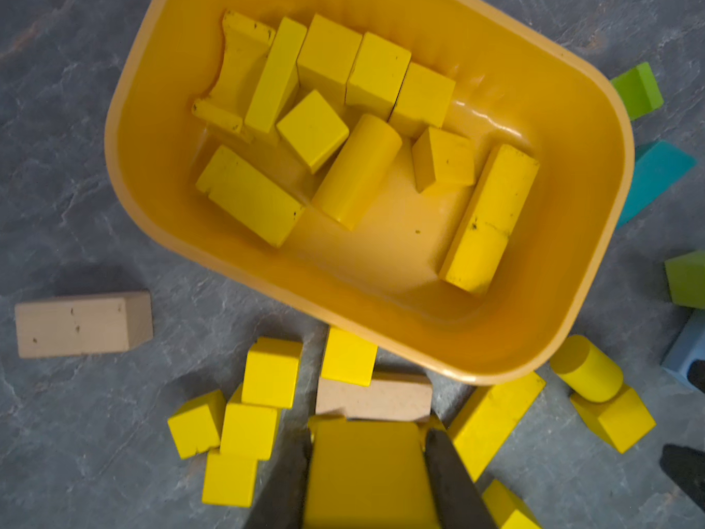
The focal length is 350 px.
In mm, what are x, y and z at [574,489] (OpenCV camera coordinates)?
(162, 153, 254)

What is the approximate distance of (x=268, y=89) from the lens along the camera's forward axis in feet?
0.637

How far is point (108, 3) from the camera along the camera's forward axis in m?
0.219

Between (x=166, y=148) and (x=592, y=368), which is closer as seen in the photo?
(x=166, y=148)

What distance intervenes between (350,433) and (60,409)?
24.2 centimetres

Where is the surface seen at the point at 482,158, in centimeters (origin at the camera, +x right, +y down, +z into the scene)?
(8.7, -6.7, 23.3)

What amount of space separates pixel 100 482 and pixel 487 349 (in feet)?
0.857

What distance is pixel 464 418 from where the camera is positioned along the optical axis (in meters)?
0.234

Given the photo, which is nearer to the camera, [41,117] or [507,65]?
[507,65]

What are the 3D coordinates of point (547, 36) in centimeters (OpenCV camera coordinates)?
(13.4, -14.7, 23.4)

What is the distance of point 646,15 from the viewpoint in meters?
0.237

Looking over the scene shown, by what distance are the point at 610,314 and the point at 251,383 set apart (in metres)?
0.250

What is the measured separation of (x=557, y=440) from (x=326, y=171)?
9.52 inches

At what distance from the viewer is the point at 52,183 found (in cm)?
22.3

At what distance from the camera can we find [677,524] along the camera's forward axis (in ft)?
0.853

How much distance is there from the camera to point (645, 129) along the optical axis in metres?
0.242

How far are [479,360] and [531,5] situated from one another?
0.224 m

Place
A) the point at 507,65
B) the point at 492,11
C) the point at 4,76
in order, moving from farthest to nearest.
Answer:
the point at 4,76, the point at 507,65, the point at 492,11

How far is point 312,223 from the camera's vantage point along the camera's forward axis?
230 millimetres

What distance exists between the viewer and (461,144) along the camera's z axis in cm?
21.4

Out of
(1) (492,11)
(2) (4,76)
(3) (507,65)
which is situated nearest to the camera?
(1) (492,11)

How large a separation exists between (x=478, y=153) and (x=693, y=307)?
0.581 ft
